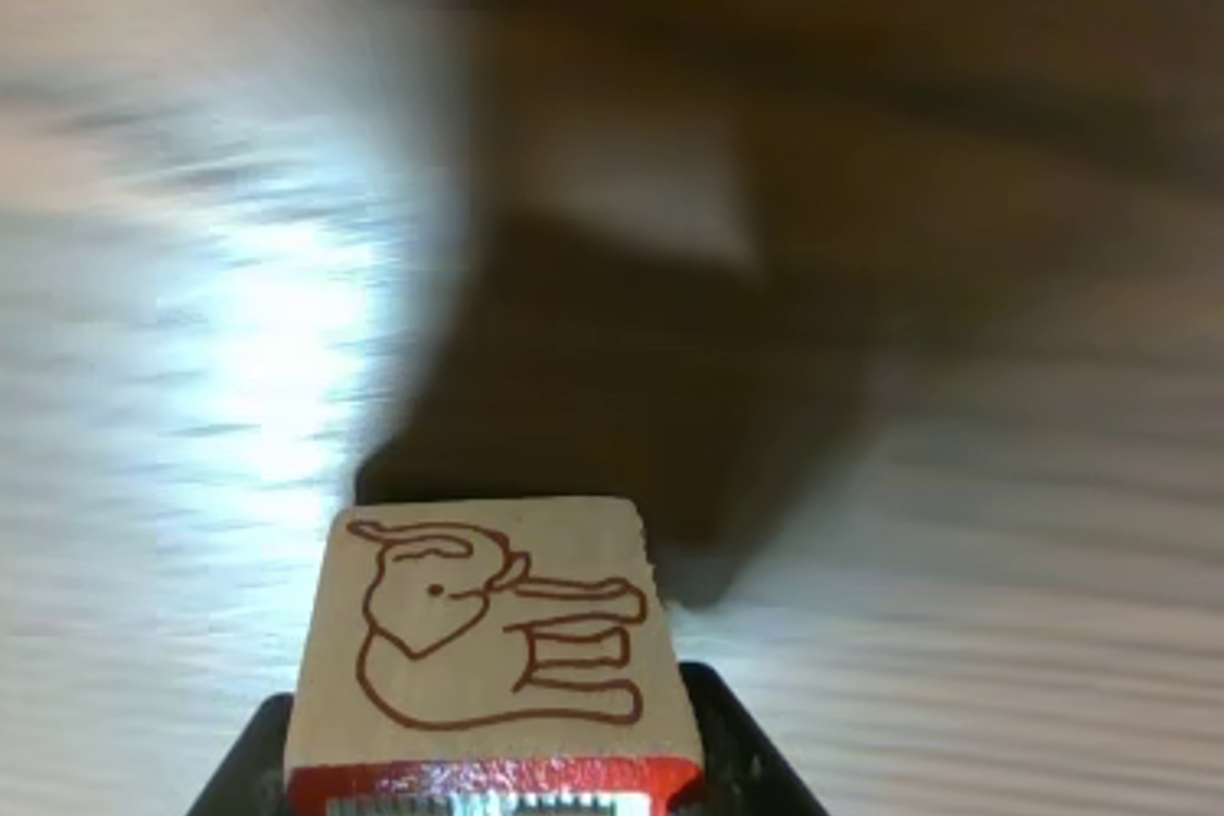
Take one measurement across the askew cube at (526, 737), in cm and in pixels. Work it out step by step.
Real size ≈ 3.0 cm
Edges: (292, 737), (696, 737)
Size in pixels = 696 - 292 = 404 px
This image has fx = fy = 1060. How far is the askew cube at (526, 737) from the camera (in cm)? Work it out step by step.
Depth = focal length * real size / size in pixels = 1060 * 3.0 / 404 = 7.9 cm
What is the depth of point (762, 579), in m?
0.10
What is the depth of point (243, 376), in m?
0.10
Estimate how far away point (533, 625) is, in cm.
8.6
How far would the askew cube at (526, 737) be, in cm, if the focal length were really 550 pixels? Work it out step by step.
Depth = focal length * real size / size in pixels = 550 * 3.0 / 404 = 4.1 cm
